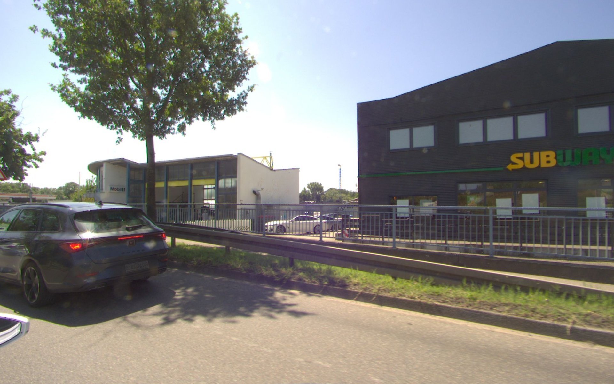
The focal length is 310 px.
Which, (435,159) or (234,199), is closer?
(435,159)

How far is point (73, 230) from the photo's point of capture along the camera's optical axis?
14.2 feet

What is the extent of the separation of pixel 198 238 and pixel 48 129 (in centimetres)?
1538

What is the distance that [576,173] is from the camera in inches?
513

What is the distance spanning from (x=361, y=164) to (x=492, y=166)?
6.21 meters

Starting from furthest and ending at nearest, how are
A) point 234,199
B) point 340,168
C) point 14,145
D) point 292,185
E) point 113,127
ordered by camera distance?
point 340,168, point 292,185, point 234,199, point 14,145, point 113,127

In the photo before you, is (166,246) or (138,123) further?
(138,123)

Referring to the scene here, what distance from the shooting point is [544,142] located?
13517 mm

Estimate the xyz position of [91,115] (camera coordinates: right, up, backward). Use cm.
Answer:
(-653, 239, -950)

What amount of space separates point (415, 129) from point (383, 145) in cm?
175

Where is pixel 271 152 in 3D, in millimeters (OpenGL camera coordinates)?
(-3693, 4429, -31823)

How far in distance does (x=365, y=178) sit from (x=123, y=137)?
11.5 meters

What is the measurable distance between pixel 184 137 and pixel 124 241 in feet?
21.2

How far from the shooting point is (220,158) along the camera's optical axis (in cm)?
2683

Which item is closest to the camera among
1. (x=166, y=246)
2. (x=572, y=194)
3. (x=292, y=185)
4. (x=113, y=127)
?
(x=166, y=246)

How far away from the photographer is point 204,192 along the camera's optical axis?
4199cm

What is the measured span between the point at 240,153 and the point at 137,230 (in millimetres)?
22071

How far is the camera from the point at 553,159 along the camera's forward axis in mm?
13256

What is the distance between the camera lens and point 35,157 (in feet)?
55.0

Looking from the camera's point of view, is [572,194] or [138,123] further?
[572,194]

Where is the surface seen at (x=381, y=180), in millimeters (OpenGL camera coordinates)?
(3928, 866, -16610)

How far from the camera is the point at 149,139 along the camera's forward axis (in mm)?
9145

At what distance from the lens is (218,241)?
7.05 metres
